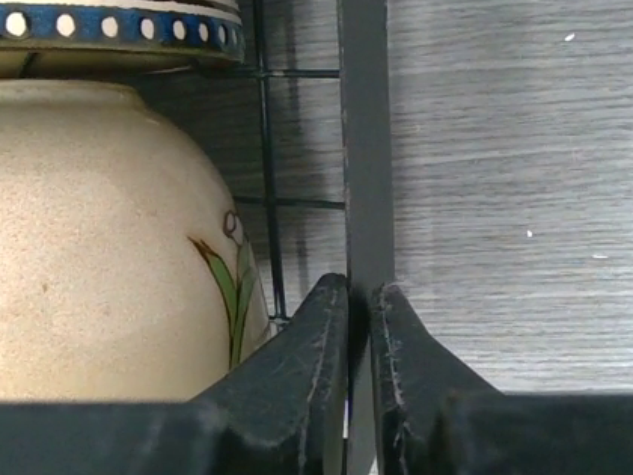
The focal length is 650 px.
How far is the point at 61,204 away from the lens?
0.388ft

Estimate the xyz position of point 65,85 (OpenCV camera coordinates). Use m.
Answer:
(-0.049, -0.030, 0.131)

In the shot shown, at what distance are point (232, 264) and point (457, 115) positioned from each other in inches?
3.41

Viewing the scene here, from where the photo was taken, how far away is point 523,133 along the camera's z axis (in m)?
0.185

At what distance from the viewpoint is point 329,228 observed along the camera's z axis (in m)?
0.206

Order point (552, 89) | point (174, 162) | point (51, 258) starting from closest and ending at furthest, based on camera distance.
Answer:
point (51, 258) < point (174, 162) < point (552, 89)

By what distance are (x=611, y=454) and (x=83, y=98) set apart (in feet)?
0.402

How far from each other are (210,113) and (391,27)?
0.063m

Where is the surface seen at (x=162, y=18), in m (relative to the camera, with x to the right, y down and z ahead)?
(-0.028, -0.040, 0.119)

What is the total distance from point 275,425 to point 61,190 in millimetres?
69

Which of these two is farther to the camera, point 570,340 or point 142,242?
point 570,340

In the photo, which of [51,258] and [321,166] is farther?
[321,166]

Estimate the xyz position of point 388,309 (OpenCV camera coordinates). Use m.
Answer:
(0.013, 0.013, 0.119)

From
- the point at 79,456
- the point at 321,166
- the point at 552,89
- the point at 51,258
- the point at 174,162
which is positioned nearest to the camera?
the point at 79,456

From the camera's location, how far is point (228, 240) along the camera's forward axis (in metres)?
0.143

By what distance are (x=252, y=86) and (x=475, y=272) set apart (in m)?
0.089

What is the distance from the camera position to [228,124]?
20.8 centimetres

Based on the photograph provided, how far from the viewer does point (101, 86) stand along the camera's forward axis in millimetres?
137

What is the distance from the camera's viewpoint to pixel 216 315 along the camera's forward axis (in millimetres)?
135

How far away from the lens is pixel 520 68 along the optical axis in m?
0.181

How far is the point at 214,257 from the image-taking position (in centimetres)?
13.7

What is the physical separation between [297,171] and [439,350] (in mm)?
115
